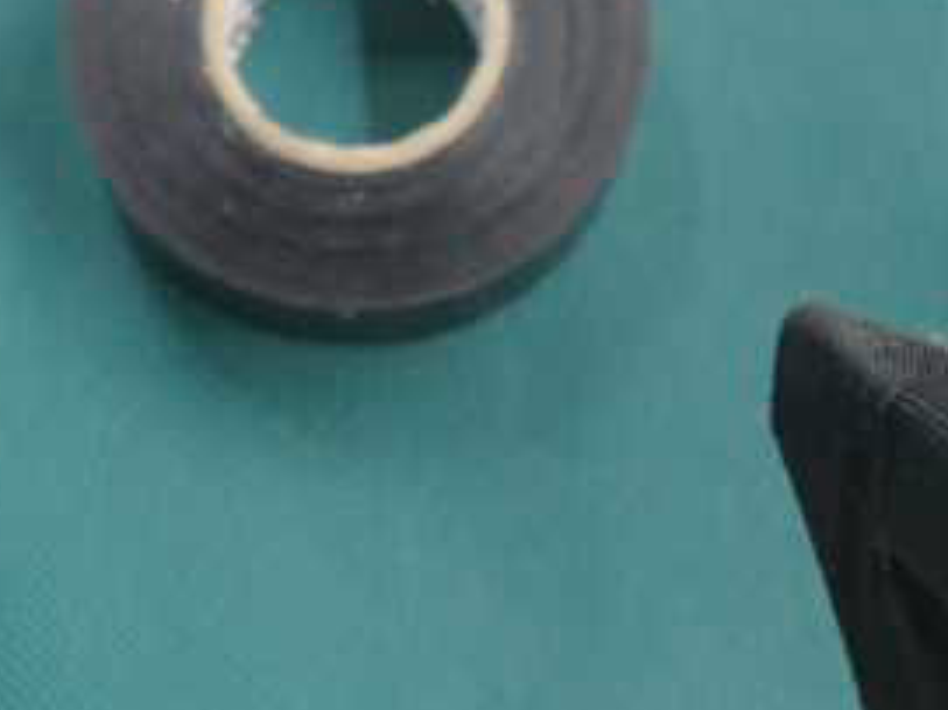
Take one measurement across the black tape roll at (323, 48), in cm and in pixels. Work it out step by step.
True span: about 6.7 cm
Edges: (75, 48), (645, 48)
Span in the image = 645 - 75 = 570 px
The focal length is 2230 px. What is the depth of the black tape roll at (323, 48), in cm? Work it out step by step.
Distance from the camera = focal length * true span / span in the image = 2230 * 6.7 / 570 = 26.2 cm
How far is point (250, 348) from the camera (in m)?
0.273
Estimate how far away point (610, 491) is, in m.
0.267
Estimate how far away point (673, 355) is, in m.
0.271
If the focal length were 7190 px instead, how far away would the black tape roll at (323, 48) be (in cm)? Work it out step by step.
Distance from the camera = focal length * true span / span in the image = 7190 * 6.7 / 570 = 84.5 cm
